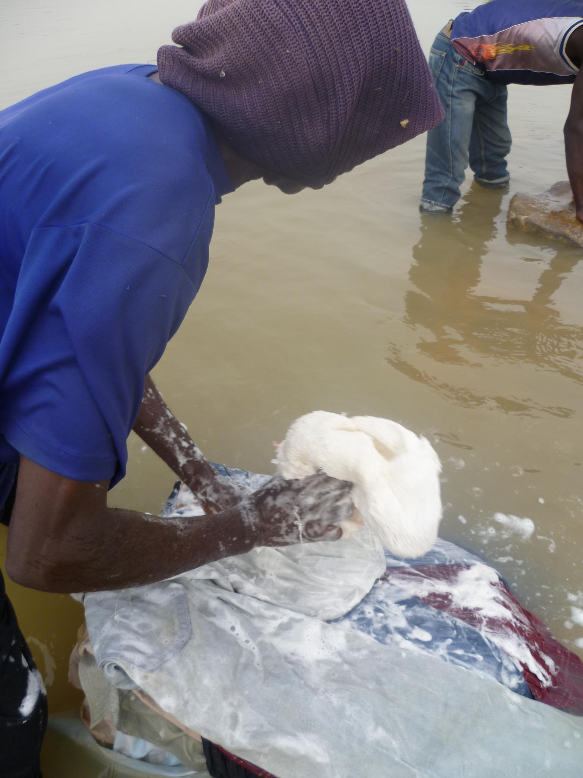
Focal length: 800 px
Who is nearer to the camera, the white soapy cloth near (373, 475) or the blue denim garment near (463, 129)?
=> The white soapy cloth
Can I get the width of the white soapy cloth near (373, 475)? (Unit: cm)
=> Around 17.7cm
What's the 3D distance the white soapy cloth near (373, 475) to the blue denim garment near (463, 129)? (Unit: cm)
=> Around 195.7cm
